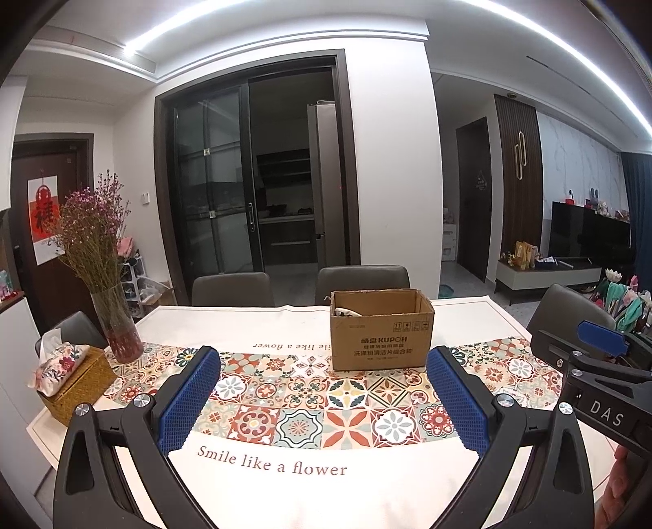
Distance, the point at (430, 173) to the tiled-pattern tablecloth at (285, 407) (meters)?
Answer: Approximately 1.62m.
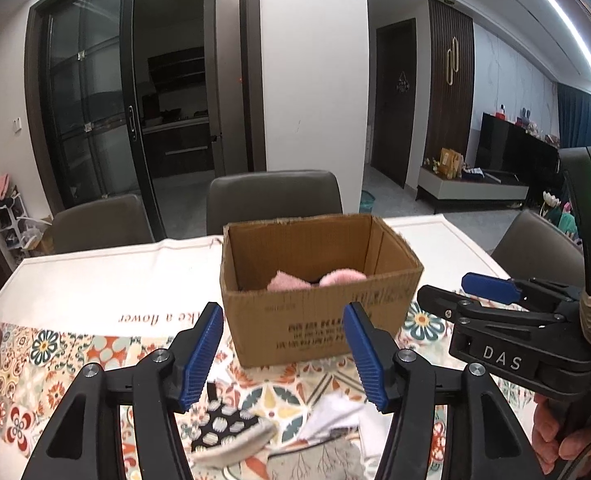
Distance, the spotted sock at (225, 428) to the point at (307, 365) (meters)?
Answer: Approximately 0.15m.
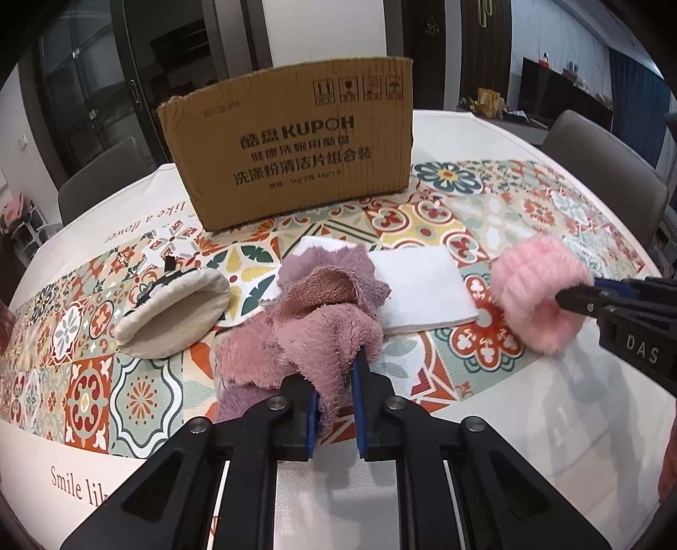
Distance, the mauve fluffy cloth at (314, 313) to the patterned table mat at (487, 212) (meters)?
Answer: Approximately 0.24m.
